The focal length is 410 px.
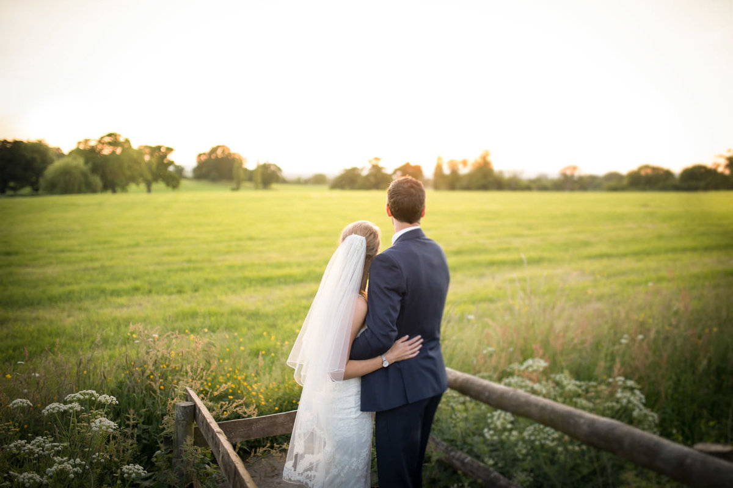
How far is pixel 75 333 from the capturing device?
5.75m

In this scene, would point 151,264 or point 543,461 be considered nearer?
point 543,461

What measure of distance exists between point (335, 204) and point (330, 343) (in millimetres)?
26205

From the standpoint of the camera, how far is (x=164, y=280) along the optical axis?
34.8 feet

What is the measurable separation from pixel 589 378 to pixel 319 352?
5.56 meters

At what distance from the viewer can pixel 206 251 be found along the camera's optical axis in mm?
15500

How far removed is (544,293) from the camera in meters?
12.7

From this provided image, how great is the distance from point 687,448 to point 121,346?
5.83 meters

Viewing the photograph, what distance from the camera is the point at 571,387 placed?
5.16m

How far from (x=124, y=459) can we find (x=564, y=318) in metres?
7.24

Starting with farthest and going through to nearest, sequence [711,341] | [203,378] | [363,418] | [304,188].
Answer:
[304,188] → [711,341] → [203,378] → [363,418]

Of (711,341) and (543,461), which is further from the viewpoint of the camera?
(711,341)

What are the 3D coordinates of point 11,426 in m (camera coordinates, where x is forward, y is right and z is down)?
(3.38, -2.90, 1.49)

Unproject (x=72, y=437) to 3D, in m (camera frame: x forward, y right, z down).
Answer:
(3.30, -2.35, 1.55)

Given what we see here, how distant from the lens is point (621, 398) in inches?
208

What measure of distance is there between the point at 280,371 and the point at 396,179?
3.10 m

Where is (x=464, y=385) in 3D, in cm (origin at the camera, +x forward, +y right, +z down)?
(438, 104, 149)

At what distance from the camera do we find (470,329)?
8.02 m

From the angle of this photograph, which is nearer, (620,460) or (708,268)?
(620,460)

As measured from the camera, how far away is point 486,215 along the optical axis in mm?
32906

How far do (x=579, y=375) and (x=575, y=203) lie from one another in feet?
128

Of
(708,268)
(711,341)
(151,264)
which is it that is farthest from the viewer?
(708,268)

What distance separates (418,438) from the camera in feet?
10.1
